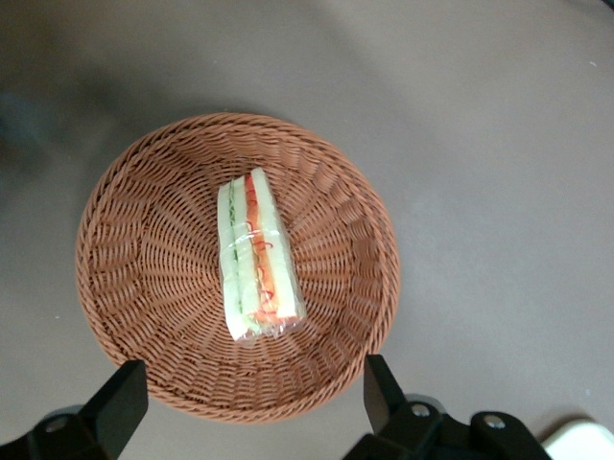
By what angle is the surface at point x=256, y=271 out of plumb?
43 deg.
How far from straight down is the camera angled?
11 deg.
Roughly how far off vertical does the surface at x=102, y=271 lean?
35 deg.
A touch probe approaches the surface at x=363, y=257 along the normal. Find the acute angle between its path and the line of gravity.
66 deg.
